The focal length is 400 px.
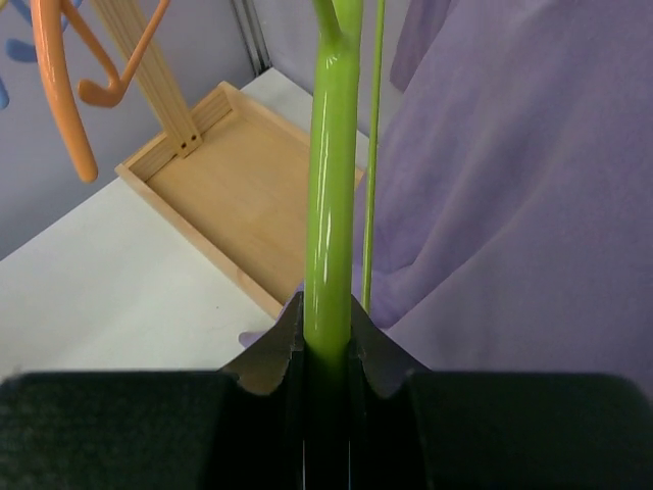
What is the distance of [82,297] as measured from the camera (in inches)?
23.36

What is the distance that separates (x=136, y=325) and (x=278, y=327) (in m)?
0.538

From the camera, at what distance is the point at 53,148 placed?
2.042 feet

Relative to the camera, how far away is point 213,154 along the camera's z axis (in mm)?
679

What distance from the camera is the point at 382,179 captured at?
0.362 metres

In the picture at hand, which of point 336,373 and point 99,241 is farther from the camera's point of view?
point 99,241

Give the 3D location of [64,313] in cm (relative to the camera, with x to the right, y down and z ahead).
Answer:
(-39.3, 9.5, 58.4)

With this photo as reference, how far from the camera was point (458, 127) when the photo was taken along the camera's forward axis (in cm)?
25.0

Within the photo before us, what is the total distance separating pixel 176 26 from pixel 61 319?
1.582ft

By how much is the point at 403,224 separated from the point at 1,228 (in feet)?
2.193

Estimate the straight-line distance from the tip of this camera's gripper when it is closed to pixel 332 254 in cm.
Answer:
5.8

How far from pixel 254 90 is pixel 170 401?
788 mm

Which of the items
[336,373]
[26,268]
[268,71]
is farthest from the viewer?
[268,71]

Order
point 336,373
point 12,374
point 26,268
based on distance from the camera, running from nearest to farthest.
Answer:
point 336,373, point 12,374, point 26,268

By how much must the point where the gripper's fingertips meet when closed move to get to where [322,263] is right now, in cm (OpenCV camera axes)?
(0.0, -1.6, -5.5)

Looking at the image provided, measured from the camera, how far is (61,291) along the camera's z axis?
0.600 m

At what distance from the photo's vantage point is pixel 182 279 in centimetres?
59.1

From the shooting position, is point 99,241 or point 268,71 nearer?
point 99,241

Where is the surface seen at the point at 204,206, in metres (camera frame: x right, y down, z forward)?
(-0.201, -0.068, 0.635)

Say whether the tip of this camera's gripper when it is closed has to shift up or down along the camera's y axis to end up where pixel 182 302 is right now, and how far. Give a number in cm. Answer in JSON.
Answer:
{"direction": "down", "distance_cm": 5.8}

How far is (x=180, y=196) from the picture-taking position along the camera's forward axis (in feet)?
2.128

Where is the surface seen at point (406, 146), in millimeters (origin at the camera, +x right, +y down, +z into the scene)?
(60, -81, 313)

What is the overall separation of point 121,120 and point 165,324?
1.181 ft

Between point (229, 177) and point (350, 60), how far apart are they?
1.930 feet

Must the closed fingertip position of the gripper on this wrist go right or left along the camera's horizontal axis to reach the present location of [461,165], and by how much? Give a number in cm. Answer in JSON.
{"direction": "right", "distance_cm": 8.7}

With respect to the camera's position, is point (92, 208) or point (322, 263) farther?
point (92, 208)

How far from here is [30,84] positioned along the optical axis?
1.784 feet
